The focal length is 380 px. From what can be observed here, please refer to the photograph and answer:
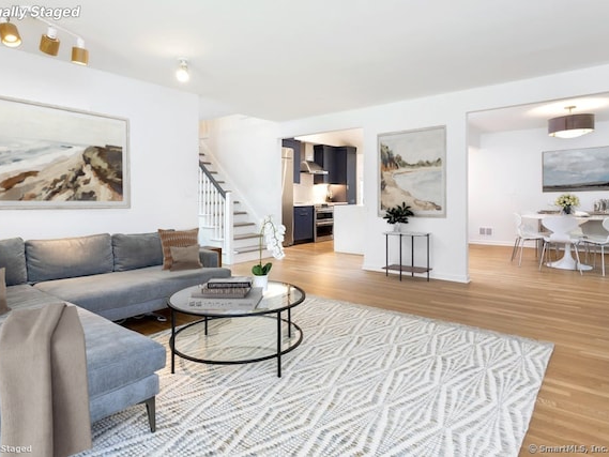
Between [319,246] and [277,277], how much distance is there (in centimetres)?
346

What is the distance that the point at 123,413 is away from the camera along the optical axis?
6.50ft

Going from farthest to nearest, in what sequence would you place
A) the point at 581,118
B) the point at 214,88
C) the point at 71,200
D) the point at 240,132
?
the point at 240,132 → the point at 581,118 → the point at 214,88 → the point at 71,200

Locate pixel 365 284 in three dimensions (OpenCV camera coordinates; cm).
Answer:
(81, 74, 506)

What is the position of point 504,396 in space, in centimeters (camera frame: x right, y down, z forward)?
(115, 97, 219)

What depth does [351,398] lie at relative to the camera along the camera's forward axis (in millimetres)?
2163

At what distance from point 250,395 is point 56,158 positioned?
3.13 m

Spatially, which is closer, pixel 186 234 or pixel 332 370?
pixel 332 370

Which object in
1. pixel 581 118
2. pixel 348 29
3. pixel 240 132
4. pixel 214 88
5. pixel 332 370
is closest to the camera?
pixel 332 370

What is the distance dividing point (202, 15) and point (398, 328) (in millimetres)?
3016

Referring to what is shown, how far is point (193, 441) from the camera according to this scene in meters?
1.77

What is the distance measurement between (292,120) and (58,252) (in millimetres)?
4561

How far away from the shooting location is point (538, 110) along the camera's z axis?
661cm

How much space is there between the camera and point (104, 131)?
4087mm

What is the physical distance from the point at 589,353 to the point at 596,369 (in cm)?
29

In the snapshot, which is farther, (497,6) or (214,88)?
(214,88)

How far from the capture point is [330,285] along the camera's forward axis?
502cm

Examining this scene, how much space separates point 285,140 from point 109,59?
16.1ft

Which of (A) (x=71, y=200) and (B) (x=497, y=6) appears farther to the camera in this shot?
(A) (x=71, y=200)

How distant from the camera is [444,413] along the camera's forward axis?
202 cm

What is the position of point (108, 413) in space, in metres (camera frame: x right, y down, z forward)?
(-0.90, 0.85, 1.72)

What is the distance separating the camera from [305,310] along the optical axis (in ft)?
12.5

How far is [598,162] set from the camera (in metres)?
7.72
